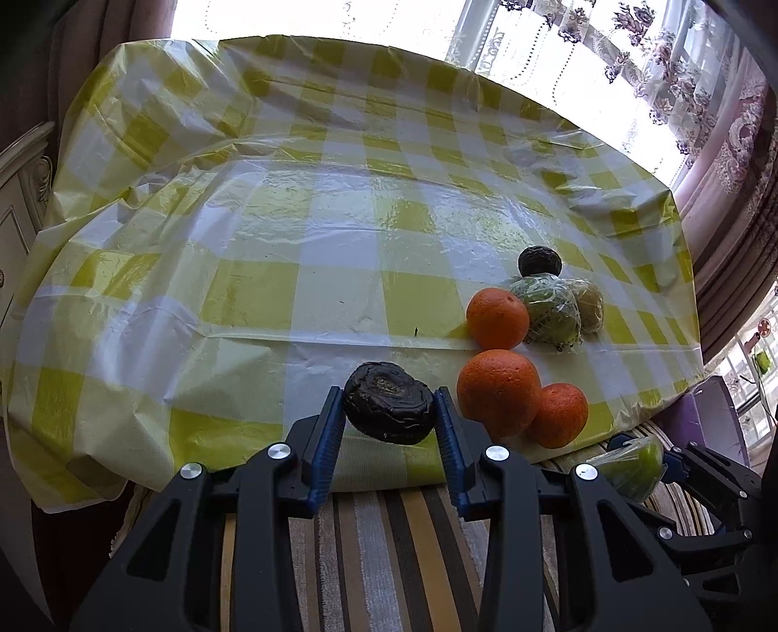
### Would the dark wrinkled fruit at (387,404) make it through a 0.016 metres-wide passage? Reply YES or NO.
NO

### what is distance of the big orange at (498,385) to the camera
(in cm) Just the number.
12.7

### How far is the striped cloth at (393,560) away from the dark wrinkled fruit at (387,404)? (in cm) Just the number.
6.7

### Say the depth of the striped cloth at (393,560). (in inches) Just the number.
3.6

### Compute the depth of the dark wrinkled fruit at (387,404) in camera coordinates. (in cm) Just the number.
10.5

